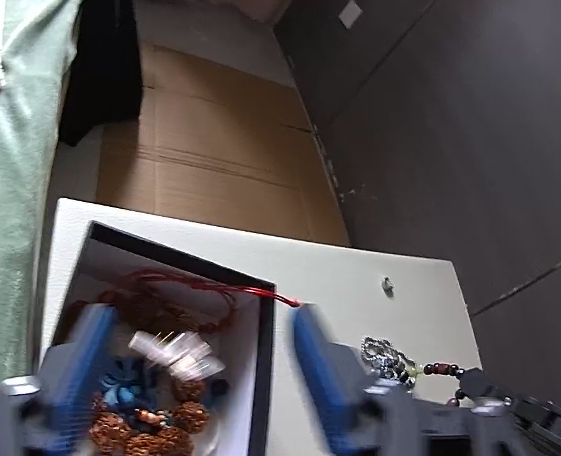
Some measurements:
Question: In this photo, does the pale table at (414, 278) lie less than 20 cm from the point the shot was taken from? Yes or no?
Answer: No

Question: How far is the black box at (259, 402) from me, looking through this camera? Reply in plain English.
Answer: In camera coordinates, the black box at (259, 402) has a depth of 17.5 cm.

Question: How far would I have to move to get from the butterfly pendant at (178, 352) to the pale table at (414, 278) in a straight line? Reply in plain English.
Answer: A string stretched from the butterfly pendant at (178, 352) to the pale table at (414, 278) would measure 28.6 cm.

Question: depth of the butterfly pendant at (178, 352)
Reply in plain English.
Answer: The range from the camera to the butterfly pendant at (178, 352) is 18.6 cm.

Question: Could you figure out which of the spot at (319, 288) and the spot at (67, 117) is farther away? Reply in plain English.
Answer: Of the spot at (319, 288) and the spot at (67, 117), the more remote from the camera is the spot at (67, 117).

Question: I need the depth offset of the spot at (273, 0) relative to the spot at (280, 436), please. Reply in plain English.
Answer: The front-to-back separation from the spot at (280, 436) back to the spot at (273, 0) is 115.9 cm.

